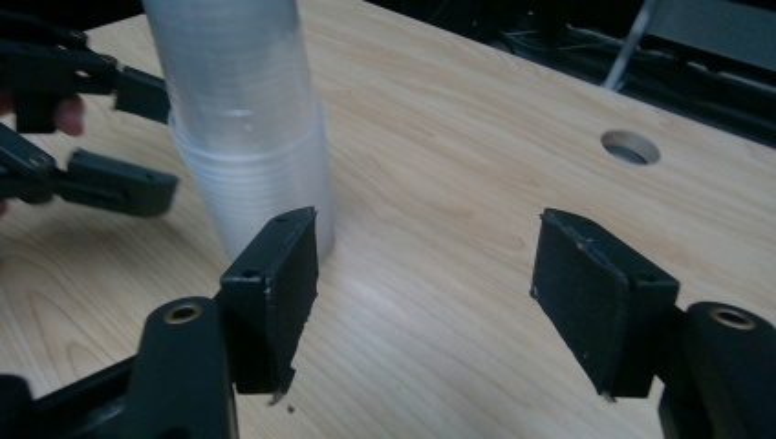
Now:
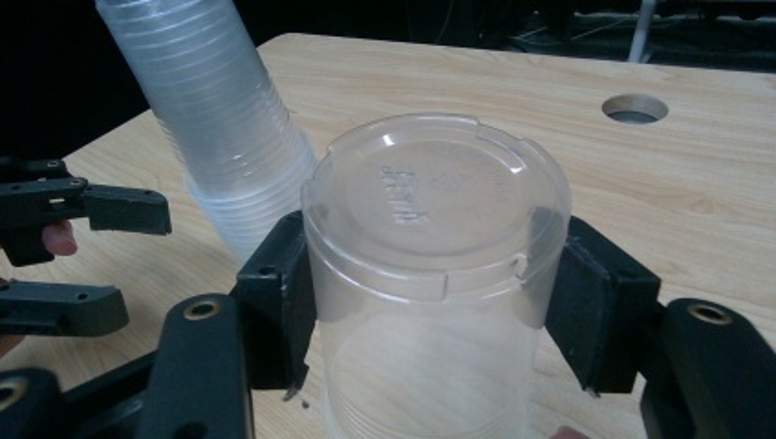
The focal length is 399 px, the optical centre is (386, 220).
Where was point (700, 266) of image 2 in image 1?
hidden
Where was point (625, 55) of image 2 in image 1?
[601, 78]
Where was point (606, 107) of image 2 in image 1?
[604, 138]
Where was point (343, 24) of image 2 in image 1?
out of view
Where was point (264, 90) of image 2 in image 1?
[293, 56]
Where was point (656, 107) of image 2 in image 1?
[649, 149]
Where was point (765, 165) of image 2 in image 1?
[736, 230]
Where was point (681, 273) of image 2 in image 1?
hidden
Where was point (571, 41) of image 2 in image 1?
[558, 51]
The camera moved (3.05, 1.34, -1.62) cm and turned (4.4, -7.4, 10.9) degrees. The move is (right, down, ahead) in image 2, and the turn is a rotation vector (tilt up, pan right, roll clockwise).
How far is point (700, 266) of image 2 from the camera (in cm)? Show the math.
Same point in image 1: hidden, so can't triangulate
Estimated depth: about 22.4 cm
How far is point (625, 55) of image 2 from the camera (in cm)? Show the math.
Same point in image 1: (601, 78)
Lens distortion: small
Without the rotation = (601, 78) rotated by (-4.4, 7.4, -10.9) degrees = (634, 58)
Disparity in x = 634 - 625 = 9 px, too small to triangulate
Estimated depth: about 155.6 cm
